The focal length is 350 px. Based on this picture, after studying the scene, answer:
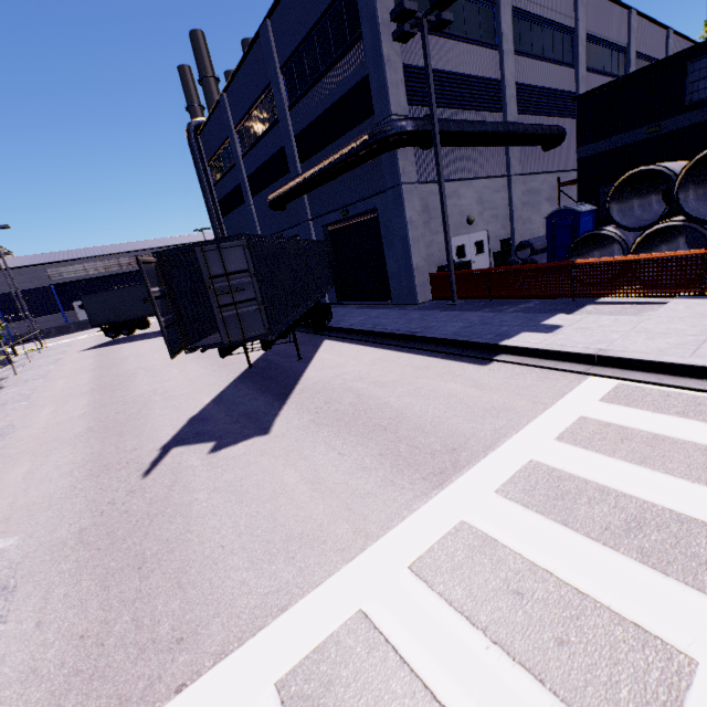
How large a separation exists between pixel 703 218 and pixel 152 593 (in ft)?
47.7

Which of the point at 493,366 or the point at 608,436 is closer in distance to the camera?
the point at 608,436

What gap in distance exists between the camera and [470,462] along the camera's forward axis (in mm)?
4738

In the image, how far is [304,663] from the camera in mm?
2758

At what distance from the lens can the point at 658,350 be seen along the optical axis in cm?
630

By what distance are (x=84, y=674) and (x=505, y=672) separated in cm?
342

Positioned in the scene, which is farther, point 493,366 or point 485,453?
point 493,366

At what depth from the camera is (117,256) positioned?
1886 inches

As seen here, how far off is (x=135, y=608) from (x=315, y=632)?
1.96 meters

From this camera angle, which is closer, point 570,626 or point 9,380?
point 570,626

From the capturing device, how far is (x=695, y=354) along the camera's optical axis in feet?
19.4

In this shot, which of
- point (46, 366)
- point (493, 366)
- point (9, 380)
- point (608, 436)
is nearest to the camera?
point (608, 436)

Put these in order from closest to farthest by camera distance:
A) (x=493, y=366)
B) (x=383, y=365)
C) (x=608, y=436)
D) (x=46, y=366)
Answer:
(x=608, y=436)
(x=493, y=366)
(x=383, y=365)
(x=46, y=366)

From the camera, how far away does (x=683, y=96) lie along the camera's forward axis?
14.1 meters

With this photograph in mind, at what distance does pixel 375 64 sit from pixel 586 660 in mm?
17515

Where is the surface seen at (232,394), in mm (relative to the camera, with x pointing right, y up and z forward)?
(-3179, -1089, 9289)

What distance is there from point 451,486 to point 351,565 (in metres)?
1.54

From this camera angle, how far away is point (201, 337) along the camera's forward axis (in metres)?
9.25

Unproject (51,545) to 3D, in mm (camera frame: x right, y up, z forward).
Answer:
(-4056, -2573, 4746)

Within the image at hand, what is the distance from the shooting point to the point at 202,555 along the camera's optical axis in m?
4.05

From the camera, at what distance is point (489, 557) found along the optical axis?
10.9 feet

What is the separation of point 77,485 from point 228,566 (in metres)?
4.20

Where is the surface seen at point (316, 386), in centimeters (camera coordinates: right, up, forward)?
(-91, -80, 872)
